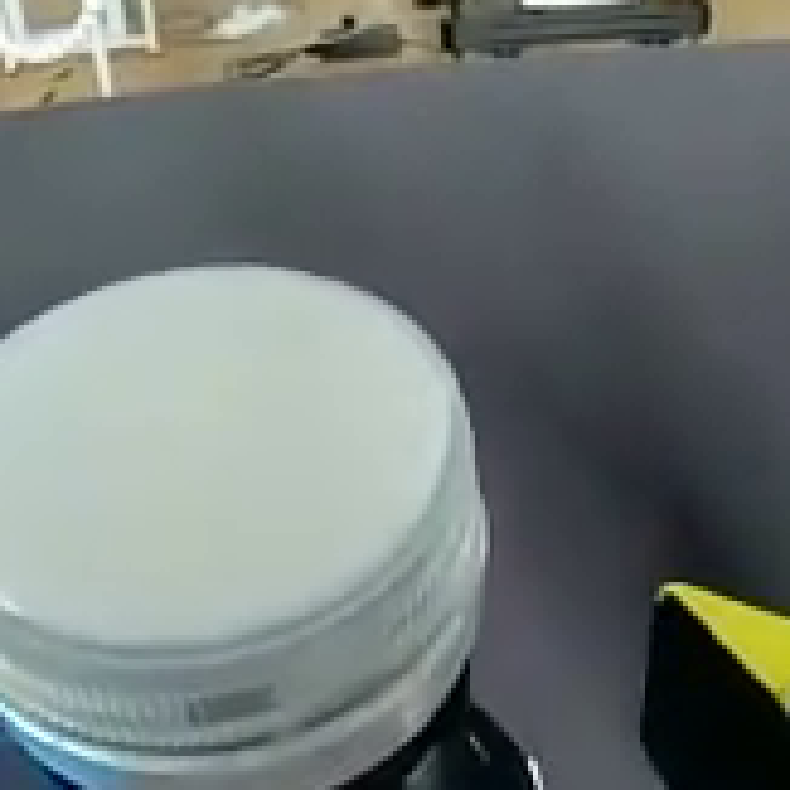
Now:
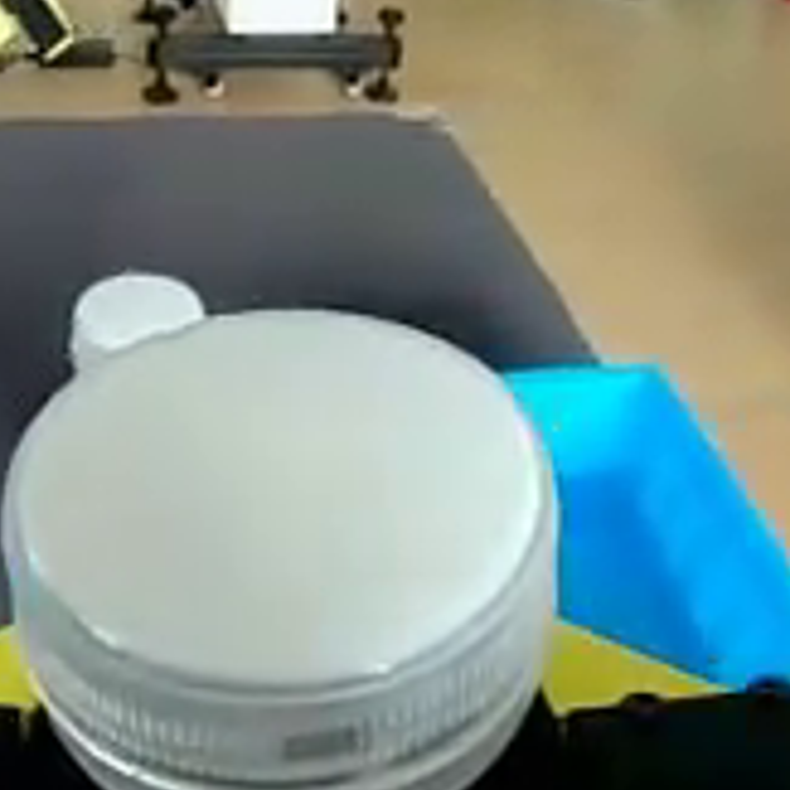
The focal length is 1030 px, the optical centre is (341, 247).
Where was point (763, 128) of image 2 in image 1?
out of view
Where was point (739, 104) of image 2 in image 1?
out of view
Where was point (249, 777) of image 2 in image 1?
on the gripper
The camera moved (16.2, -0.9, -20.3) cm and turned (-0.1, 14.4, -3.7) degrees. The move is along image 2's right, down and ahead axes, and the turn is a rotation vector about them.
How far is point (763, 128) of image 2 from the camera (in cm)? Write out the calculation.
In image 1: out of view, so can't triangulate
Depth by eye ~ 290.1 cm
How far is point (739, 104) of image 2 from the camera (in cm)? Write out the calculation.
In image 1: out of view, so can't triangulate
Depth by eye ~ 301.3 cm
